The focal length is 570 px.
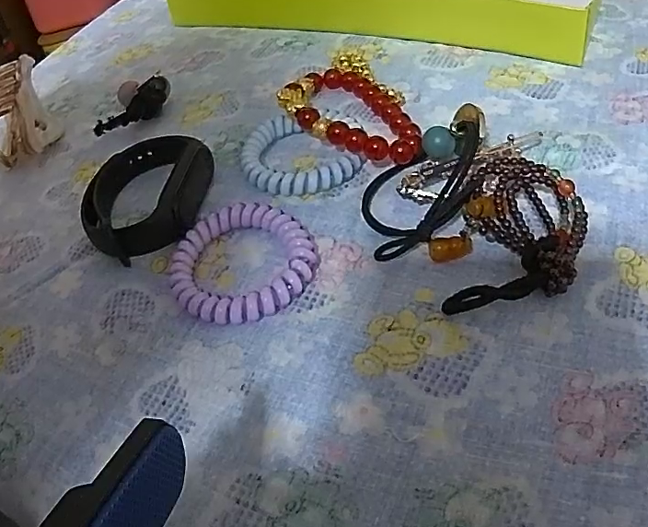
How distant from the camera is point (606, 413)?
14.0 centimetres

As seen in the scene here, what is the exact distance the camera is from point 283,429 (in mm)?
157

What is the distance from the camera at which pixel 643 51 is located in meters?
0.257

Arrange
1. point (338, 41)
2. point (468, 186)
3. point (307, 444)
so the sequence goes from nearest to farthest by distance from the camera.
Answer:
point (307, 444) < point (468, 186) < point (338, 41)

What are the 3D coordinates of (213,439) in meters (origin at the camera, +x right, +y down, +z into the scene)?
(-0.034, 0.051, 0.159)

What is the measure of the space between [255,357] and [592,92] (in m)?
0.195

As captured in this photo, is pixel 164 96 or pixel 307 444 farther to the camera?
pixel 164 96

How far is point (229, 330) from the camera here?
184 mm

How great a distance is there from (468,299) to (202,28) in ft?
0.905

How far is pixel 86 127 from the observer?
294mm

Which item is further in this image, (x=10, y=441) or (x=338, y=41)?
(x=338, y=41)

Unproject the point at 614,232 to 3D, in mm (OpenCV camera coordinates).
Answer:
(102, -11, 182)

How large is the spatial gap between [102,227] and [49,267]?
0.124 feet

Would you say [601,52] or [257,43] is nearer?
[601,52]

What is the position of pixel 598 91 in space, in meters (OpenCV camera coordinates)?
(0.129, -0.083, 0.238)

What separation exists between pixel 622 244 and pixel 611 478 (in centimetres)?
8.7

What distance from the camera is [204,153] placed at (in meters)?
0.232

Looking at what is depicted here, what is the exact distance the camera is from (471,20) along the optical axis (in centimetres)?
26.5

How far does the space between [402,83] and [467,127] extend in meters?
0.076

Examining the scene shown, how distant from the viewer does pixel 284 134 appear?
0.250 m

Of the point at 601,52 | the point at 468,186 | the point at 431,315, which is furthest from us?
the point at 601,52

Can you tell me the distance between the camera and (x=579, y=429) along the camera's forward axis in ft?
0.457

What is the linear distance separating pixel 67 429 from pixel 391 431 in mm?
105
